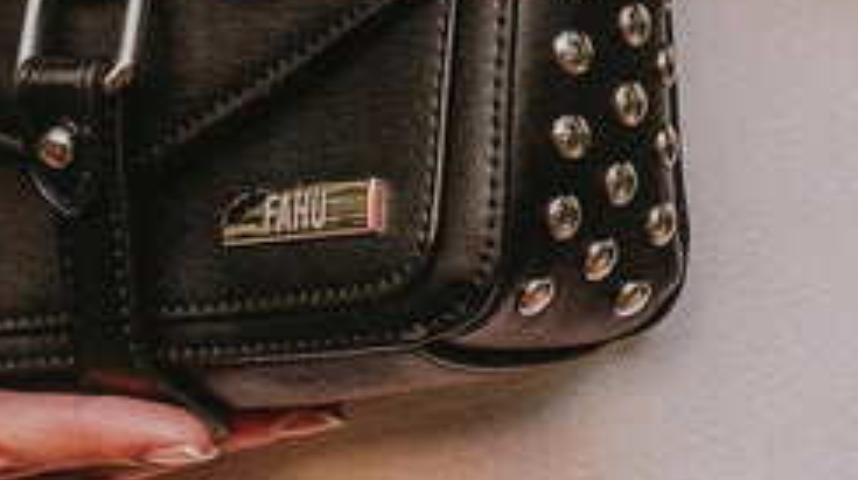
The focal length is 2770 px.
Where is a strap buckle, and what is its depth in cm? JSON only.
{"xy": [127, 22], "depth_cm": 57.6}
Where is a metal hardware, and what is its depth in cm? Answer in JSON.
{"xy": [309, 211], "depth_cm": 55.5}
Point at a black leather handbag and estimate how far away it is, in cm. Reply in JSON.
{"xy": [278, 89], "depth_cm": 56.4}
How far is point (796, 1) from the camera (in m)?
0.598
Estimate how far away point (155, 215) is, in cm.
58.2
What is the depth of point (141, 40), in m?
0.575
